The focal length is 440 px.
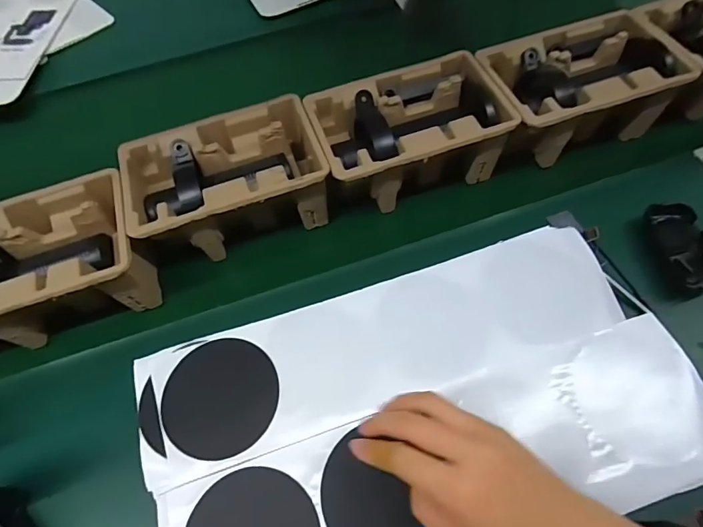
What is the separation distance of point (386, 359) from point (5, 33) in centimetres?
93.7

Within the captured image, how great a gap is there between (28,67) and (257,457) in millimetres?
792

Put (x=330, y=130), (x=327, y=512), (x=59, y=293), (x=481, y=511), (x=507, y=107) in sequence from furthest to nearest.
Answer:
(x=330, y=130) > (x=507, y=107) > (x=59, y=293) > (x=327, y=512) > (x=481, y=511)

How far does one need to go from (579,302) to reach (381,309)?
0.553 feet

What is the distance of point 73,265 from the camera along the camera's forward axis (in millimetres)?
437

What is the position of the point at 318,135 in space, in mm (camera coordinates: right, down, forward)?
(-38, -148, 507)

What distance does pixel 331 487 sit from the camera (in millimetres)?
312

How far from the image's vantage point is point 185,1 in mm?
837

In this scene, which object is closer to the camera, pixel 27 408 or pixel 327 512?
pixel 327 512

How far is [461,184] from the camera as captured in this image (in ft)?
1.937

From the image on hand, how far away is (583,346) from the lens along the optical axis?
34.9cm

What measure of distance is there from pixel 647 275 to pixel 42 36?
1033mm

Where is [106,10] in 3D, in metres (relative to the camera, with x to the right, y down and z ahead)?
(-0.462, -0.477, 0.827)

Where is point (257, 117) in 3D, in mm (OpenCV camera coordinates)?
(-117, -181, 542)

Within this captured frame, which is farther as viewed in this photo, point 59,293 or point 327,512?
point 59,293

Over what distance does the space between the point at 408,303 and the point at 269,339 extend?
0.410 ft

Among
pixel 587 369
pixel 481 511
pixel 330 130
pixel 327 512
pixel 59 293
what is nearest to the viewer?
pixel 481 511

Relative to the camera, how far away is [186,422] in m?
0.353

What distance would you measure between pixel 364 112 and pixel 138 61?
0.471 metres

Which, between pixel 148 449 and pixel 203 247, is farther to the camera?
pixel 203 247

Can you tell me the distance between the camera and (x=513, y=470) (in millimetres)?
249

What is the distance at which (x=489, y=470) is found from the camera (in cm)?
24.5

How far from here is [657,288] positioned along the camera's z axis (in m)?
0.487
